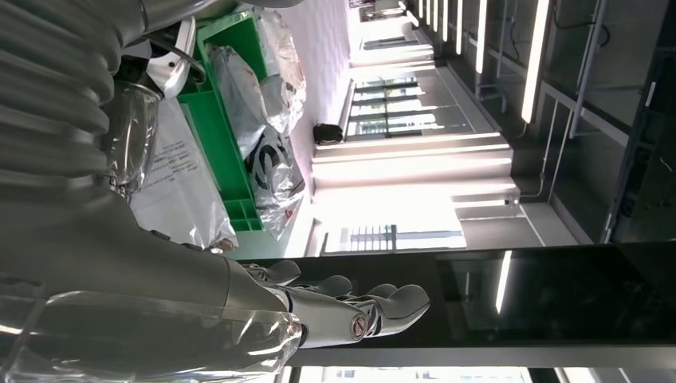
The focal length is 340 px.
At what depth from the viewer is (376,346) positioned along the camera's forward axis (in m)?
0.37
